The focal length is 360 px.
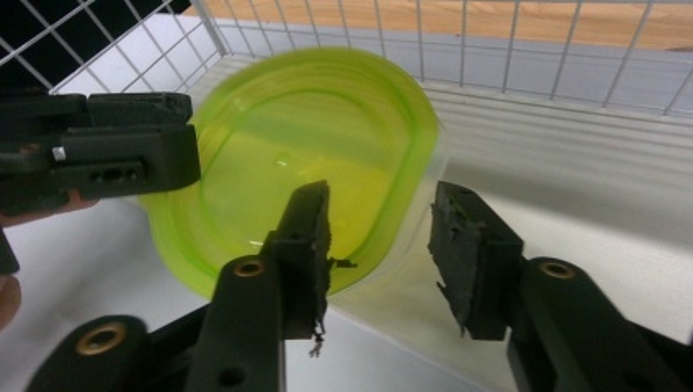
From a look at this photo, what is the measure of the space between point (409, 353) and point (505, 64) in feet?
0.55

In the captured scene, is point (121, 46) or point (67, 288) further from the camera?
point (121, 46)

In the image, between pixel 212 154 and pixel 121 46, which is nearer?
pixel 212 154

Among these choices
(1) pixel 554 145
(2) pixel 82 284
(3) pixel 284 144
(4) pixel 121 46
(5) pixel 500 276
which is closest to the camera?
(5) pixel 500 276

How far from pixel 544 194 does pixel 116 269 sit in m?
0.24

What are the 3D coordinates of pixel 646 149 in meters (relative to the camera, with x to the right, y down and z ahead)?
(0.143, -0.022, 0.167)

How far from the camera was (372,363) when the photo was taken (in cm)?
15.4

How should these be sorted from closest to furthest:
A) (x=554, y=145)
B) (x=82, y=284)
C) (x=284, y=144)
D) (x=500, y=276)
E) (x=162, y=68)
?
(x=500, y=276), (x=284, y=144), (x=554, y=145), (x=82, y=284), (x=162, y=68)

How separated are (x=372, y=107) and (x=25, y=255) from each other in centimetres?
26.4

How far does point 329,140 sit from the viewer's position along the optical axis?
0.485 ft

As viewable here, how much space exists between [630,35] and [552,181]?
185mm

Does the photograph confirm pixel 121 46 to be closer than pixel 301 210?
No

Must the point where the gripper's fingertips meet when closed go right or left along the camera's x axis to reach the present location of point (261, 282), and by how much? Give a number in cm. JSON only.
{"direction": "left", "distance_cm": 2.4}

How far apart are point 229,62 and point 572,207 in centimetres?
27.8

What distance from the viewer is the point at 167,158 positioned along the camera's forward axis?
10.0cm

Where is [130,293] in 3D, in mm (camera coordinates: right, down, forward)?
(-125, 57, 205)

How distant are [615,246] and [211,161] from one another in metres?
0.17

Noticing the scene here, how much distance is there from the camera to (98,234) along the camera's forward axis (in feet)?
0.79

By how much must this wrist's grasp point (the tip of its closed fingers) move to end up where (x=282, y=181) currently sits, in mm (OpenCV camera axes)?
(-35, -12, 31)

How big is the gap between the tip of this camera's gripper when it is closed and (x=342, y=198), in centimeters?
2.5

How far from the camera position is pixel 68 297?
8.38 inches

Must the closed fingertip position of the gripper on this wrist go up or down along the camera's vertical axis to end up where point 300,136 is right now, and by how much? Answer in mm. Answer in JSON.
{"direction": "up", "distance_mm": 32}

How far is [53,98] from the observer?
0.15 m

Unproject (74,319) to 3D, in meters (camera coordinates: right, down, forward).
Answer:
(-0.156, 0.071, 0.203)

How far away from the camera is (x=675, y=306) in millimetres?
128

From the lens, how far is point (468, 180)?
0.18 metres

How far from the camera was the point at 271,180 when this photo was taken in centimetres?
14.5
